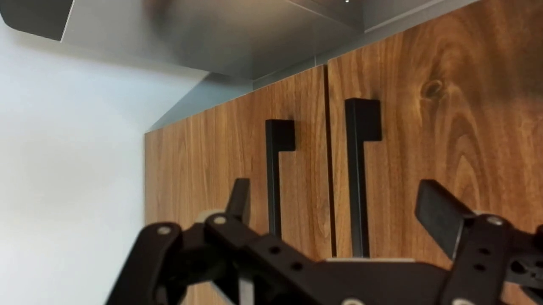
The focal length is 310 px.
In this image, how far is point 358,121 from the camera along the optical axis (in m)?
0.24

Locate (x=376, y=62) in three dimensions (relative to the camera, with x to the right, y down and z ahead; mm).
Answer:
(86, -77, 261)

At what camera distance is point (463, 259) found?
0.09 meters

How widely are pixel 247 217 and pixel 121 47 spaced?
0.62 metres

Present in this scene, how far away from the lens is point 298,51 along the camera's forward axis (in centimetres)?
67.1

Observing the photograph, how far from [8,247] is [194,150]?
43.6 centimetres

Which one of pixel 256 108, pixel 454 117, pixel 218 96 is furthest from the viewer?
pixel 218 96

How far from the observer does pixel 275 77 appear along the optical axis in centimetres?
83.8

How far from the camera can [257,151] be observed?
394 millimetres

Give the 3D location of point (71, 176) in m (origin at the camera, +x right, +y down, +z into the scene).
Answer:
(-0.442, 0.049, 0.682)

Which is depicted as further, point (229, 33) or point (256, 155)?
point (229, 33)

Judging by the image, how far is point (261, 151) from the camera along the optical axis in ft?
1.27

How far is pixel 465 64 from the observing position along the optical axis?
0.21 m

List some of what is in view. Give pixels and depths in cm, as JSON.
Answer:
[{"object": "white wall", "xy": [76, 169], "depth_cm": 68.8}, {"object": "similar black handle", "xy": [358, 191], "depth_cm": 23.3}, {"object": "long black handle", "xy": [273, 182], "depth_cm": 31.4}]

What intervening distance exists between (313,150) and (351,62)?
0.301 feet

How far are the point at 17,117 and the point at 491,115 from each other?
796mm

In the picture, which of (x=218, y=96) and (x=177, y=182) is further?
(x=218, y=96)

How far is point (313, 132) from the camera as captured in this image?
0.32 meters
